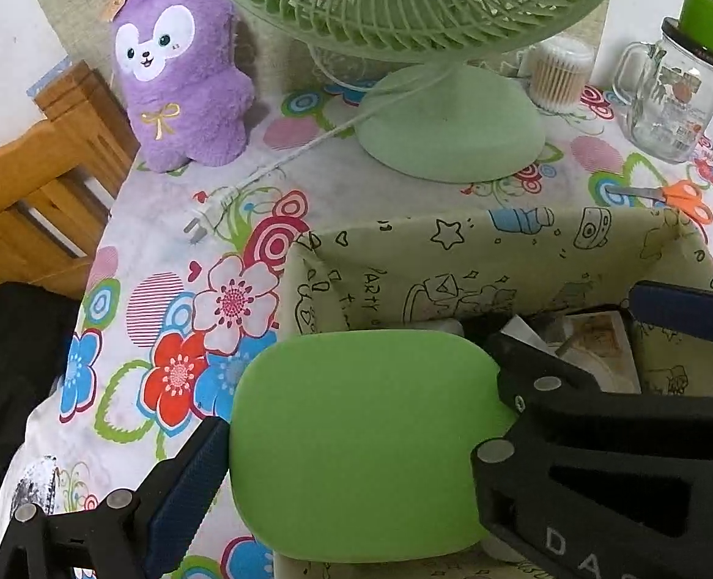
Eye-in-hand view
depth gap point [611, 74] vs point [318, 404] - 217 millimetres
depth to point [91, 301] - 283 millimetres
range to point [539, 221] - 139 millimetres
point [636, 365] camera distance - 175 millimetres
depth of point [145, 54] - 239 millimetres
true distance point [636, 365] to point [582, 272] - 77 millimetres
